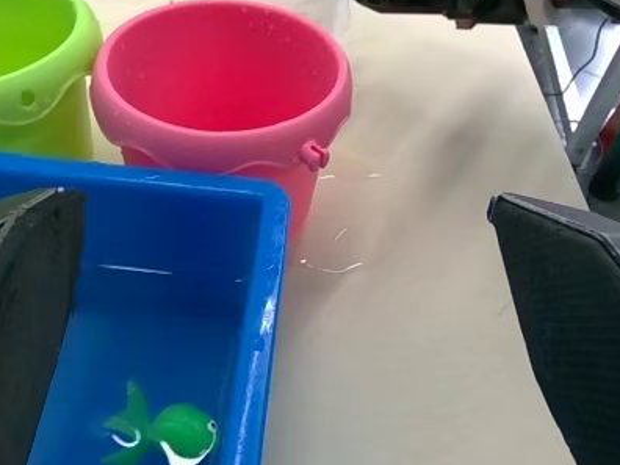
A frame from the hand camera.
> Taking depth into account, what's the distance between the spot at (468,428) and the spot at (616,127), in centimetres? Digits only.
137.7
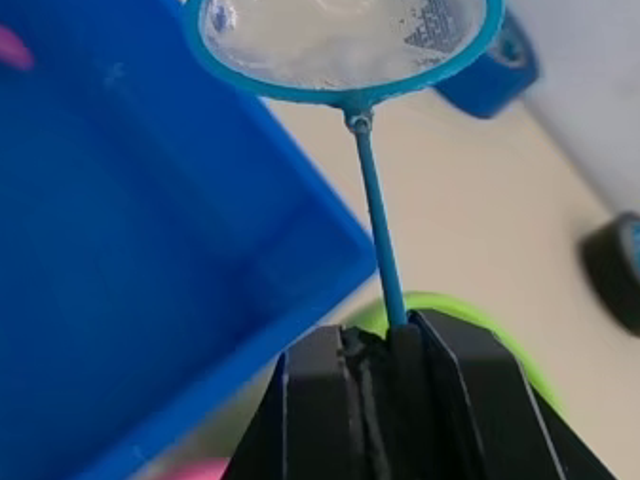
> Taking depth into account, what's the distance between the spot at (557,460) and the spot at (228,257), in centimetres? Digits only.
27.7
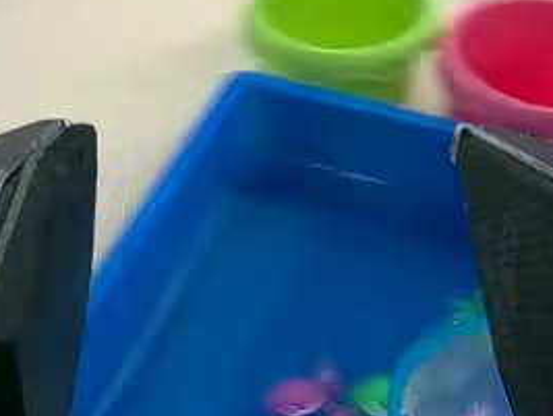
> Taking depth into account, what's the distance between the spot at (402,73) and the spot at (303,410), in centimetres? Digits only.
18.5
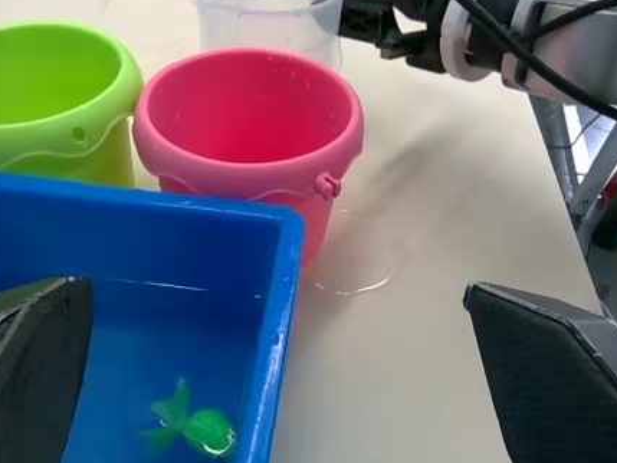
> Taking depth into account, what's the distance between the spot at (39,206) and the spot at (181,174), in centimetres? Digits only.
6.5
